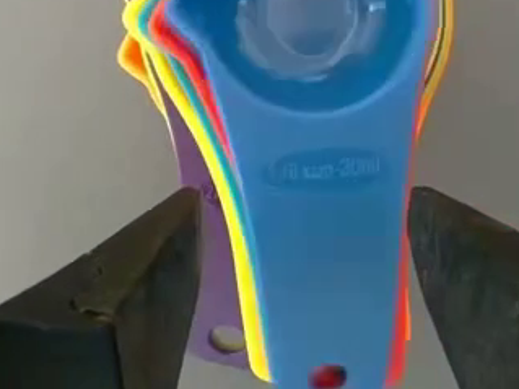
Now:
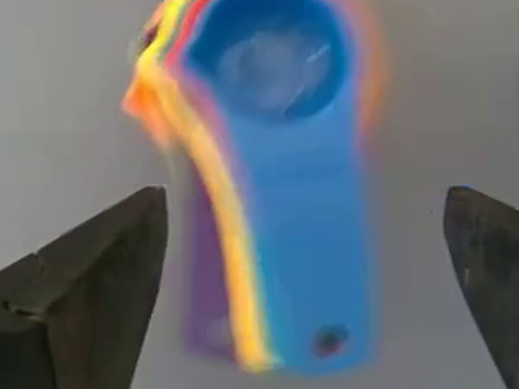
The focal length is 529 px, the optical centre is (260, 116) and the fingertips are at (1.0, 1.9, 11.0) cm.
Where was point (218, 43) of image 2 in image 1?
out of view
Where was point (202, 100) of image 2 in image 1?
[195, 76]
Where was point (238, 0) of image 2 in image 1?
out of view
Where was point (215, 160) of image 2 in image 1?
[213, 154]
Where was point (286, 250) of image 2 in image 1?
[294, 272]
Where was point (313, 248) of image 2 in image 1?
[329, 269]
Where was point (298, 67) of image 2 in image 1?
[347, 19]
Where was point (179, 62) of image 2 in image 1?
[168, 21]
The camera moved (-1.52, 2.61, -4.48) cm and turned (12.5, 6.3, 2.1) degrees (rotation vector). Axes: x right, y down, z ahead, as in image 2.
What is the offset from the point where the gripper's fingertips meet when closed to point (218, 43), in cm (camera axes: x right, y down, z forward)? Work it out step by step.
Match in image 1: out of view, so can't triangulate
Depth by eye ≈ 18.4 cm
Right of the camera = (x - centre x) · depth / focal length = (218 - 260) · 18.4 / 529 = -1.5 cm
Down from the camera = (y - centre y) · depth / focal length = (43 - 116) · 18.4 / 529 = -2.5 cm
Offset = (right, down, depth) - fingertips = (-1.5, -2.5, 18.4) - (1.0, 1.9, 11.0) = (-2.5, -4.4, 7.4) cm
Would closing now pinch that exact spot? no
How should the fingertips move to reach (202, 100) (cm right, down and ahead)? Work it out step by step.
Match in image 1: (195, 76)
Lens distortion: small
Without the rotation = (195, 76) rotated by (-12.5, -6.3, -2.1) degrees = (135, 196)
Disparity in y = 196 - 100 = 96 px
Pixels from centre = 196 - 116 = 80 px
Depth = (focal length · move down - pixels from centre · move ahead) / disparity = (529 · 2.61 - 80 · (-4.48)) / 96 = (1380.69 - (-358.4)) / 96 = 1739.09 / 96 = 18.1 cm
Right of the camera = (x - centre x) · depth / focal length = (202 - 260) · 18.1 / 529 = -2.0 cm
Down from the camera = (y - centre y) · depth / focal length = (100 - 116) · 18.1 / 529 = -0.5 cm
Offset = (right, down, depth) - fingertips = (-2.0, -0.5, 18.1) - (1.0, 1.9, 11.0) = (-3.0, -2.4, 7.1) cm
Would closing now pinch that exact spot? no
